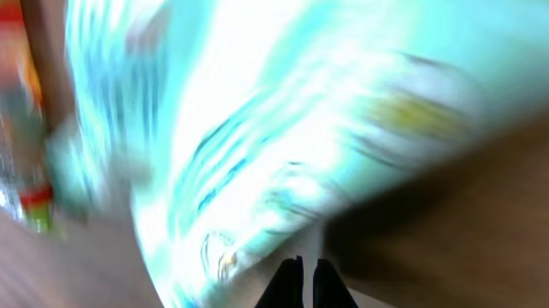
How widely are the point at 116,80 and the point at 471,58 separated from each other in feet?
0.36

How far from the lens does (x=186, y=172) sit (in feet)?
0.40

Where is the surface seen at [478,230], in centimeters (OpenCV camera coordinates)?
(4.2, 1.6, 7.3)

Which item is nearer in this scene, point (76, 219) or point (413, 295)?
point (413, 295)

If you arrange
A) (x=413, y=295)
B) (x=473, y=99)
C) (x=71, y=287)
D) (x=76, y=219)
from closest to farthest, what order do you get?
(x=473, y=99)
(x=413, y=295)
(x=76, y=219)
(x=71, y=287)

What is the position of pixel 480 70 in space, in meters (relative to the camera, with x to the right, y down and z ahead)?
(0.036, -0.015, 0.062)

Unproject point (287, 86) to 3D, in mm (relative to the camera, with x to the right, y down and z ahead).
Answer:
(3, -16, 87)

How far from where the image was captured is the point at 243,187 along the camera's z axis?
0.11 m

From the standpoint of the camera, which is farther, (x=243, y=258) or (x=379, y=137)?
(x=243, y=258)

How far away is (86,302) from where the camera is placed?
0.22 metres

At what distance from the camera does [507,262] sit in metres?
0.07

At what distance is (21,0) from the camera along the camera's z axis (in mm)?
153

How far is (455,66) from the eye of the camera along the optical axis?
0.209ft

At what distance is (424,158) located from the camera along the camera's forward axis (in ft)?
0.24

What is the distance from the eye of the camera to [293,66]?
0.274ft

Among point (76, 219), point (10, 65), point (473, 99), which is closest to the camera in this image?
point (473, 99)

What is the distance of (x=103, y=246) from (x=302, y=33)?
151 mm

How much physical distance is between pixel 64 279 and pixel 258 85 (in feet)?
0.67

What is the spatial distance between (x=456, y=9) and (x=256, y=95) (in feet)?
0.16

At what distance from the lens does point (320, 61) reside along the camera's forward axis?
0.08 metres

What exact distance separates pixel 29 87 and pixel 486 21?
0.17 meters

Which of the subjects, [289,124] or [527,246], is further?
[289,124]

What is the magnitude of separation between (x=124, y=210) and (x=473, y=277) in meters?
0.13
